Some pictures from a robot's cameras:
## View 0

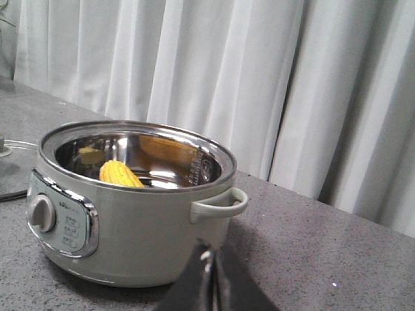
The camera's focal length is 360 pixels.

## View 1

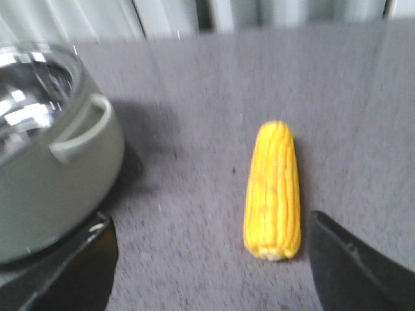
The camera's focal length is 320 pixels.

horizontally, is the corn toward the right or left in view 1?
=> right
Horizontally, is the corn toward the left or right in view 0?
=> left
